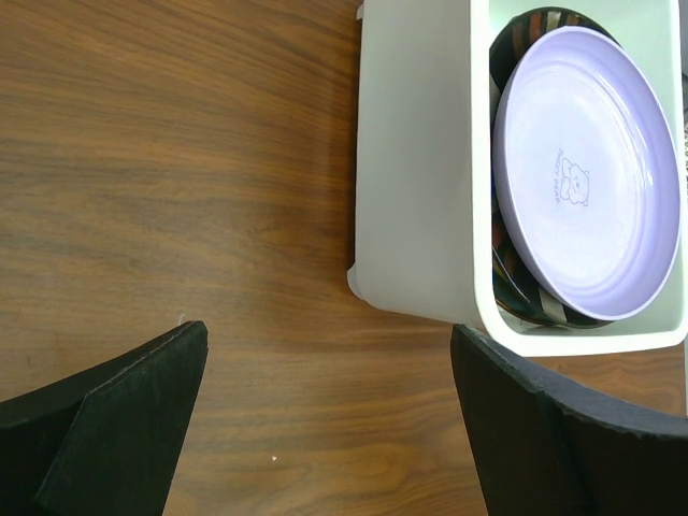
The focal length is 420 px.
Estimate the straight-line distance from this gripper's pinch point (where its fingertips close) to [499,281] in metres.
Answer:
0.147

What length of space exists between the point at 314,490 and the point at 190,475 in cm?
10.2

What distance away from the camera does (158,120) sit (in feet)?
0.951

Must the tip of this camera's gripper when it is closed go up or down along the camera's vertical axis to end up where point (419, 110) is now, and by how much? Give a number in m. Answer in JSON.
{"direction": "up", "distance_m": 0.123}

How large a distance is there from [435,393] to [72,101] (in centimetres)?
38.2

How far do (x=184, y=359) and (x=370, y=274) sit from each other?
208mm

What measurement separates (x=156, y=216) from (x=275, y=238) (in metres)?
0.088

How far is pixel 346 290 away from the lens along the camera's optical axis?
36.5cm

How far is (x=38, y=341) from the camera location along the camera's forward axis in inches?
9.68

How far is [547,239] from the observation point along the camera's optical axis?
11.17 inches

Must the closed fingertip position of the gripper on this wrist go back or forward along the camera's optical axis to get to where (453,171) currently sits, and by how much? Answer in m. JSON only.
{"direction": "forward", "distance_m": 0.086}

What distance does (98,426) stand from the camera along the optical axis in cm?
8.3

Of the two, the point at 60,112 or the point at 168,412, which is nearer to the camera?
the point at 168,412

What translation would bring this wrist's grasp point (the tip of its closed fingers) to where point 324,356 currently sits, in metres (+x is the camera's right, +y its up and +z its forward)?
(-0.014, -0.054, 0.201)

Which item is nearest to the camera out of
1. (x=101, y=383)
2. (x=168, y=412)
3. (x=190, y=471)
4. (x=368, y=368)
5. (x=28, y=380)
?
(x=101, y=383)

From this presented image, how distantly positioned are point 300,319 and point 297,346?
22 millimetres

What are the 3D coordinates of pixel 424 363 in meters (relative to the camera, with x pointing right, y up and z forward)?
(0.071, -0.100, 0.409)

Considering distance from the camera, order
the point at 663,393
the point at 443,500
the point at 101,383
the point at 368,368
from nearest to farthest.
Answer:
the point at 101,383
the point at 368,368
the point at 443,500
the point at 663,393

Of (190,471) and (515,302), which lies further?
(190,471)

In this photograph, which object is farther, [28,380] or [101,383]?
[28,380]

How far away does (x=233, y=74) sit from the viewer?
0.322m

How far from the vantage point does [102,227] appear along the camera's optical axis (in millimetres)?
267

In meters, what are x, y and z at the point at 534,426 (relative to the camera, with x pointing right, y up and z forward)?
(0.037, -0.033, 0.083)

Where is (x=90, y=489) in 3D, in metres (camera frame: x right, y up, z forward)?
(-0.051, -0.045, 0.081)

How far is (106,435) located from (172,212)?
0.229m

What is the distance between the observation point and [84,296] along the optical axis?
26.0 cm

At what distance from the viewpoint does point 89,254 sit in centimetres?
26.2
